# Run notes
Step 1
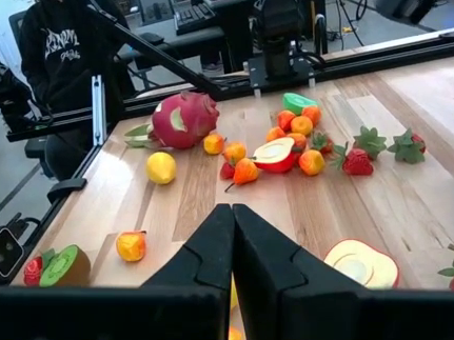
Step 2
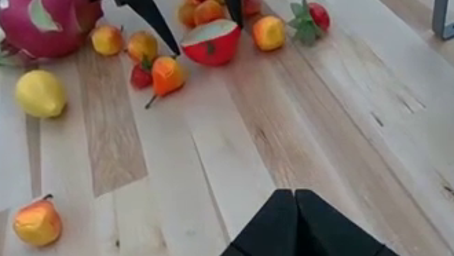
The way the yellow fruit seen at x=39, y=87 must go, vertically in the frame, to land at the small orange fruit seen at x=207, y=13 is up.
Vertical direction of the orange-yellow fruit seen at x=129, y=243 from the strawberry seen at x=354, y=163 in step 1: down
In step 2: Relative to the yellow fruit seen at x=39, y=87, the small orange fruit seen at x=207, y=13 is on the right in the image.
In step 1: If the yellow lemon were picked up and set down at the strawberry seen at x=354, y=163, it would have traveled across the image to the right.
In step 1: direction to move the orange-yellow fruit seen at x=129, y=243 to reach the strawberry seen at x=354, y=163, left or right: right
